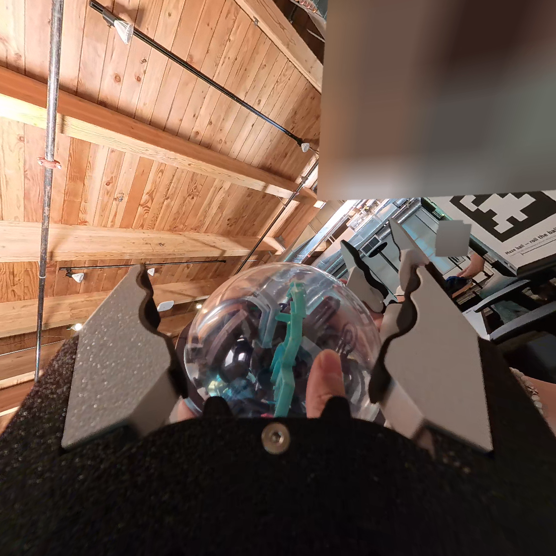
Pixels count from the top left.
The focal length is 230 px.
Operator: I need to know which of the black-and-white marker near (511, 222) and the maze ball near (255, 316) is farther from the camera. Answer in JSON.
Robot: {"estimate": "black-and-white marker"}
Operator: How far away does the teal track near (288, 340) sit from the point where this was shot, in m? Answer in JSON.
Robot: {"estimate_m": 0.142}
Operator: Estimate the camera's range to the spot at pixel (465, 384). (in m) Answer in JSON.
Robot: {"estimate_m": 0.065}
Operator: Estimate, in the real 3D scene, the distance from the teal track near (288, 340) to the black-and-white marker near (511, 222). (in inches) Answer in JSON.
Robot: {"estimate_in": 24.5}
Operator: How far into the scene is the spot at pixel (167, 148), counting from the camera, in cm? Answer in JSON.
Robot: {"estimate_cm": 204.2}
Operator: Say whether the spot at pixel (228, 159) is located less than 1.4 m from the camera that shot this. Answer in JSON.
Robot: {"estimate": false}
